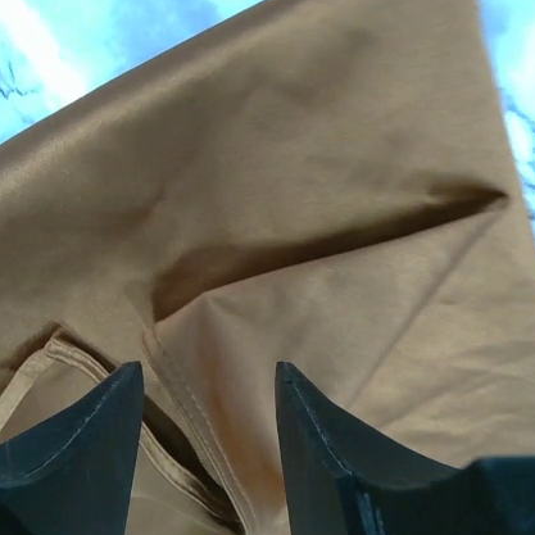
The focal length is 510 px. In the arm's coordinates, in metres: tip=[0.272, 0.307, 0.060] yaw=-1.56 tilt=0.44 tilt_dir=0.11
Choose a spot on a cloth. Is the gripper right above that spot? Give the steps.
Cloth: at (291, 190)
Spot straight below the gripper: (214, 328)
Error right in the image ≈ 0.026 m
Error up in the image ≈ 0.046 m
Image right, in the arm's axes = (cos(yaw), sin(yaw)) = (cos(-1.56), sin(-1.56)) = (0.011, -1.000)
Image up, in the arm's axes = (-sin(yaw), cos(yaw)) = (1.000, 0.011)
Move = error right × image right + error up × image up = 0.026 × (0.011, -1.000) + 0.046 × (1.000, 0.011) = (0.046, -0.025) m
Goal = tip + move = (0.272, 0.307) + (0.046, -0.025) = (0.318, 0.282) m
Distance to move = √(0.046² + (-0.025)²) = 0.052 m
Lined up (within 0.02 m)? 0.052 ≥ 0.02, so no
